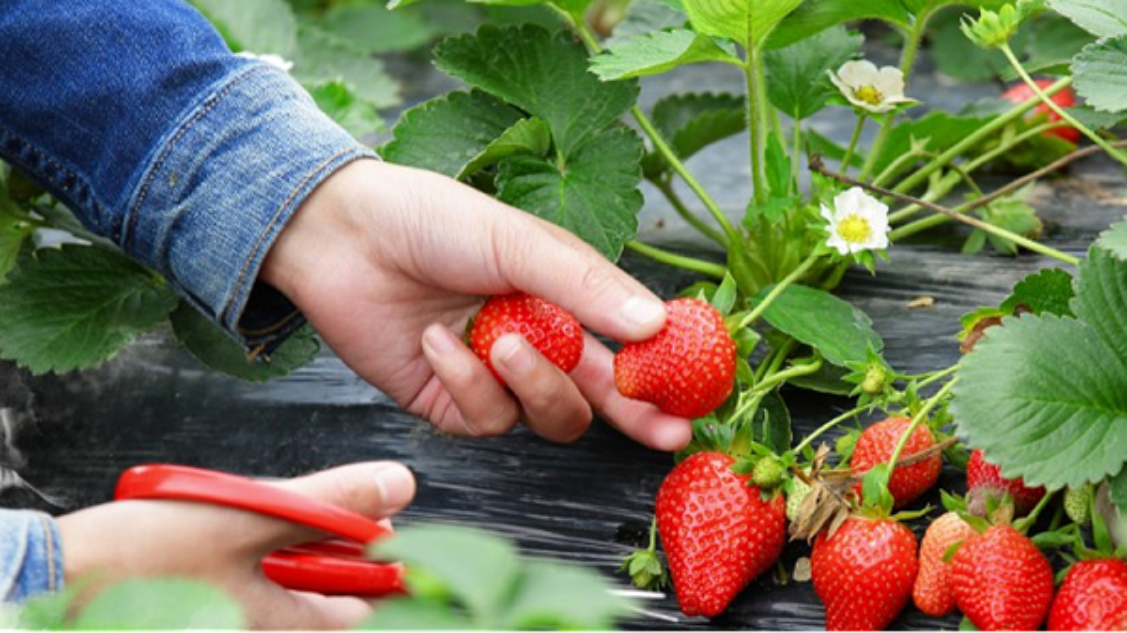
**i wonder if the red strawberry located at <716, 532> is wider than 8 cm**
No.

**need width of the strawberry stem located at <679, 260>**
0.4 cm.

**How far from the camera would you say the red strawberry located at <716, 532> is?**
81.4 cm.

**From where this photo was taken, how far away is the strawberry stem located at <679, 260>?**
101.9 cm.

